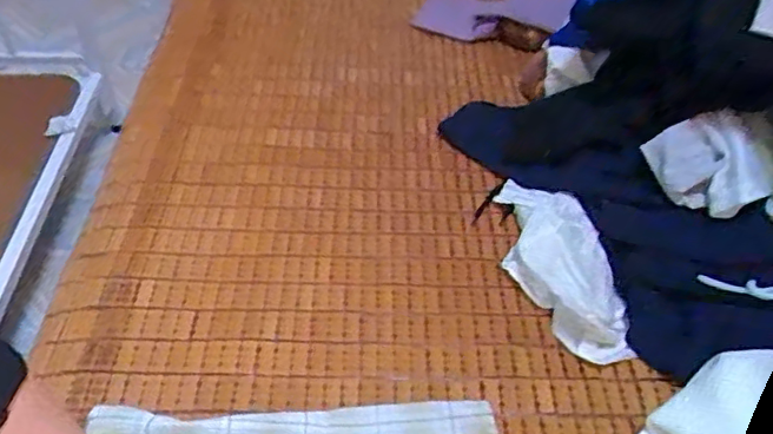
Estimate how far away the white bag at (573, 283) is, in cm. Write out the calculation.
Opposite edges: (531, 189), (593, 364)
Physical span ≈ 17.1 cm
Apparent span = sqrt((593 - 531)^2 + (364 - 189)^2) = 186 px
Focal length ≈ 690 px
Distance from the camera = focal length * physical span / apparent span = 690 * 17.1 / 186 = 63.4 cm
